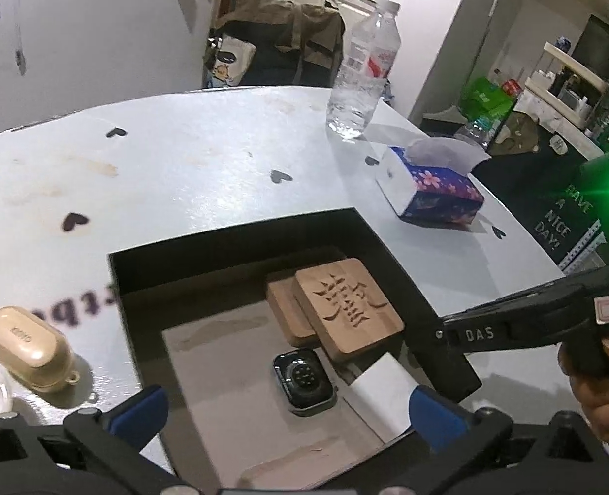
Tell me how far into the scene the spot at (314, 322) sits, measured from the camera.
26.2 centimeters.

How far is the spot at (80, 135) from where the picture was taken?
40.6 centimeters.

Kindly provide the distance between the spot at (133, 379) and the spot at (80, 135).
35.2 centimeters.

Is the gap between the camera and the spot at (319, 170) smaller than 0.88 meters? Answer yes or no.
Yes.

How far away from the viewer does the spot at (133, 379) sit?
22.3 centimeters.

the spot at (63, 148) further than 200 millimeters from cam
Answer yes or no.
Yes.

